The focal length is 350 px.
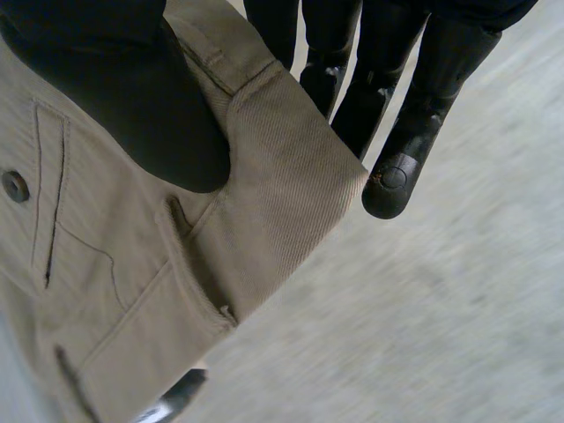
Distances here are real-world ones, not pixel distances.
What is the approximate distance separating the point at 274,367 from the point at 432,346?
0.226 metres

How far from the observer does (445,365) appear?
1.577 feet

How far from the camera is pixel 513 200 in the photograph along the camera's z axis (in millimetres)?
546

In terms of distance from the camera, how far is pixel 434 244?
0.536m

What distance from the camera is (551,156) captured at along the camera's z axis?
56.2cm

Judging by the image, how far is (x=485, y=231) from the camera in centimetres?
53.5

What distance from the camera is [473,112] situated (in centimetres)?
59.8

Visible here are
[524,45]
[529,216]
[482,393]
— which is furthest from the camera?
[524,45]

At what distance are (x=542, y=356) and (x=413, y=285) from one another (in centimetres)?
18.9

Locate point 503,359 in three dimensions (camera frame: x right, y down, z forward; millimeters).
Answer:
(311, 210, 476)

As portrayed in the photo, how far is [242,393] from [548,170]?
0.588 meters

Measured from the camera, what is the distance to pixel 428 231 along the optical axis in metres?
0.543

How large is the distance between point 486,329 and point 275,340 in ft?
0.990

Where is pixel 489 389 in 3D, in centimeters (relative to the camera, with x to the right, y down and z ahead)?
(28.6, 24.5, 46.7)

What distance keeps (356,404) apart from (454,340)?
0.165 m

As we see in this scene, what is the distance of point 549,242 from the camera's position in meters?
0.521

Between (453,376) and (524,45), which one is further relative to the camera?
(524,45)

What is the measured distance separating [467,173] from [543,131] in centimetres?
15.3

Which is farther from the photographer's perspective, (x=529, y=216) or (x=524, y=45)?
(x=524, y=45)

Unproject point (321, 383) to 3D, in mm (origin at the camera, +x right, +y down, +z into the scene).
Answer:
(59, 246, 485)

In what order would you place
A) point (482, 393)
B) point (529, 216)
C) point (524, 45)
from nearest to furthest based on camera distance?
1. point (482, 393)
2. point (529, 216)
3. point (524, 45)

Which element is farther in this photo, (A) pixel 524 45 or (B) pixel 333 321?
(A) pixel 524 45

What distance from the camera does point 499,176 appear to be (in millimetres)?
560
